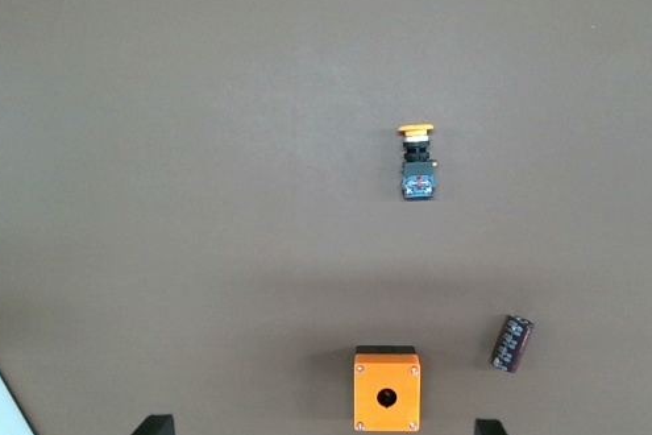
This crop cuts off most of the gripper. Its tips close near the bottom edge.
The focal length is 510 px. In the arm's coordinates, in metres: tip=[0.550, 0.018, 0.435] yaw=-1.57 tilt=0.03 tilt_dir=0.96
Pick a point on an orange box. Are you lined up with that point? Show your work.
Orange box: at (387, 369)
Spot straight below the gripper: (360, 260)
Error right in the picture: about 0.030 m
Error up in the picture: about -0.112 m
Picture right, in the arm's axes = (cos(yaw), sin(yaw)) = (cos(-1.57), sin(-1.57)) = (0.001, -1.000)
Picture up, in the arm's axes = (-sin(yaw), cos(yaw)) = (1.000, 0.001)
Move = error right * picture right + error up * picture up = 0.030 * (0.001, -1.000) + (-0.112) * (1.000, 0.001) = (-0.112, -0.030) m
Goal = tip + move = (0.550, 0.018) + (-0.112, -0.030) = (0.438, -0.012) m
Distance to move = sqrt((-0.112)^2 + (-0.030)^2) = 0.116 m
Lined up (within 0.02 m)? 0.116 >= 0.02, so no
